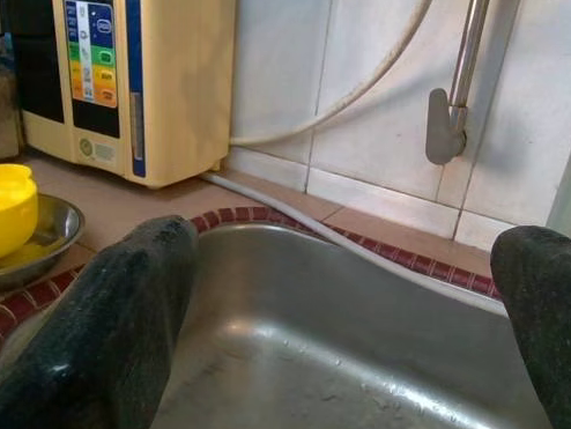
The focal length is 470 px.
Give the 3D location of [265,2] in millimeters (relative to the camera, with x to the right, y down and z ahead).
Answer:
(-24, -249, 542)

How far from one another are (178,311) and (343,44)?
47.5 centimetres

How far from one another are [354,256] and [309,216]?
79mm

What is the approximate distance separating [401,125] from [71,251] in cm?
34.8

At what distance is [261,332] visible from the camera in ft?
1.736

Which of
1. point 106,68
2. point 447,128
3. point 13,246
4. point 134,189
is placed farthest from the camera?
point 134,189

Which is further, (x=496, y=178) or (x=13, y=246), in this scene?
(x=496, y=178)

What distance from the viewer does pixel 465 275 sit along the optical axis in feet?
1.425

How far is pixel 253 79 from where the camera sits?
0.575 metres

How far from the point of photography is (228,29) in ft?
1.754

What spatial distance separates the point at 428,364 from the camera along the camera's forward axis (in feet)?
1.515

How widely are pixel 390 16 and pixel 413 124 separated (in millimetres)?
114

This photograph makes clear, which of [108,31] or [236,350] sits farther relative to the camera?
[236,350]

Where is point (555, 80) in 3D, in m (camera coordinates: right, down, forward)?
(0.250, -0.125, 0.419)

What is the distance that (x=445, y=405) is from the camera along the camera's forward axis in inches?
18.09

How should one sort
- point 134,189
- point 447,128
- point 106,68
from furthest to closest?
point 134,189
point 106,68
point 447,128

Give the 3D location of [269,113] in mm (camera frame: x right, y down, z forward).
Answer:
(-20, -125, 576)

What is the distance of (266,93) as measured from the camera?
22.49 inches

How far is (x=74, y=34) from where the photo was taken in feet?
1.546

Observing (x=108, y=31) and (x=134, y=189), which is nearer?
(x=108, y=31)

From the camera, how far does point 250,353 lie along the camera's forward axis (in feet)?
1.694

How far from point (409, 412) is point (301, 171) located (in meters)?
0.297

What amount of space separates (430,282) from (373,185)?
14.6cm
